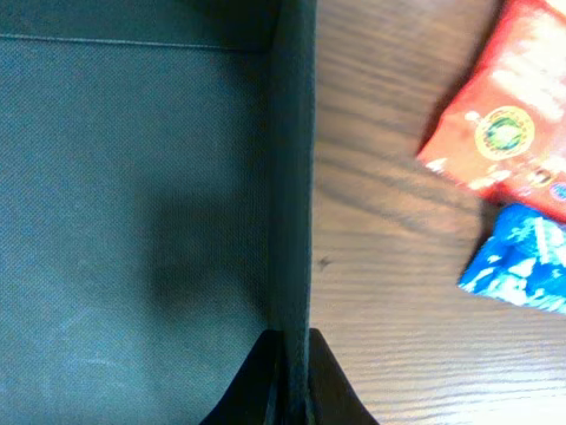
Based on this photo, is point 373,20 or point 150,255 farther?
point 373,20

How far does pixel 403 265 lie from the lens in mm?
208

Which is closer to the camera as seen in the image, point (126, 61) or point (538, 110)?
point (126, 61)

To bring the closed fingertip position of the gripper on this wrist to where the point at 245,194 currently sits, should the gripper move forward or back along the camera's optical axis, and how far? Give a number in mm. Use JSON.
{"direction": "forward", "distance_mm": 71}

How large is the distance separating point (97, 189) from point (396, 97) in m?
0.159

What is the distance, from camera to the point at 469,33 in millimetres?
232

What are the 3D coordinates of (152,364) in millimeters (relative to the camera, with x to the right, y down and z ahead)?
(-53, 61, 155)

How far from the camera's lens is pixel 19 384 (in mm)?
141

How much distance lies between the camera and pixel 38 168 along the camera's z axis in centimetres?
14.6

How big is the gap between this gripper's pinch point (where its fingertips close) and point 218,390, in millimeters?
79

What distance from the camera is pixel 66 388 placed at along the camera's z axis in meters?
0.145

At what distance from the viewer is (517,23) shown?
0.707 ft

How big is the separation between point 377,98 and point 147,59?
0.389ft

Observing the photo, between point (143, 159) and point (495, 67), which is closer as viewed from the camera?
point (143, 159)

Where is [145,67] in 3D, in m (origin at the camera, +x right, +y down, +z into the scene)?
(-0.056, -0.059, 0.156)

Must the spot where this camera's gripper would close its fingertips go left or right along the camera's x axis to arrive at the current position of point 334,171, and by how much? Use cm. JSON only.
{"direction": "right", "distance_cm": 2.6}

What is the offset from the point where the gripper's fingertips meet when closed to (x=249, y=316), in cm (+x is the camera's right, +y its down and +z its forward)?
(-1.5, 1.1, 6.9)

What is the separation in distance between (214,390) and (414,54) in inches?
7.97

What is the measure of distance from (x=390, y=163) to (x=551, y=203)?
99mm

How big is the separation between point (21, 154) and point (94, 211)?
1.32 inches

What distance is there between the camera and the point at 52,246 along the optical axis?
14.7 centimetres

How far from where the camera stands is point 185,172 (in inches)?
6.35

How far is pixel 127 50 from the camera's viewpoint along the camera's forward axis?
15.4cm

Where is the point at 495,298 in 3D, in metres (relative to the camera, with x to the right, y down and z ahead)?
(0.122, 0.049, 0.216)

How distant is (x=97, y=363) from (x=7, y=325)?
0.035 metres
